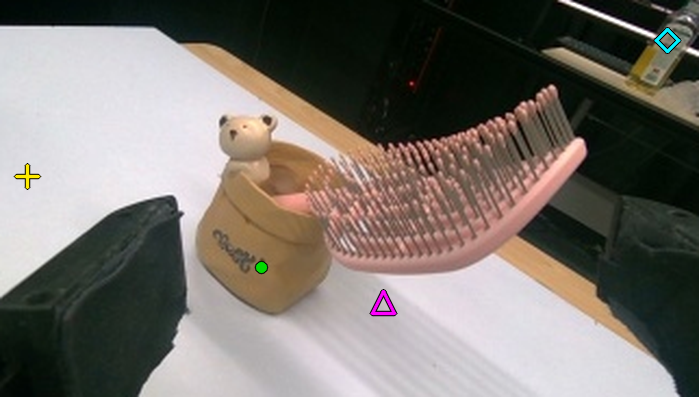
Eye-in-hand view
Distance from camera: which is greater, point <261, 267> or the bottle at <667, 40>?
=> the bottle at <667, 40>
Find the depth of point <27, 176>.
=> 30.5 cm
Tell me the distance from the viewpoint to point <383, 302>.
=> 32.3 cm
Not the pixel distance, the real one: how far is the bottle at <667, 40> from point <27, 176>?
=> 124.1 cm
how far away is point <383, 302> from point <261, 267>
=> 10.0 cm
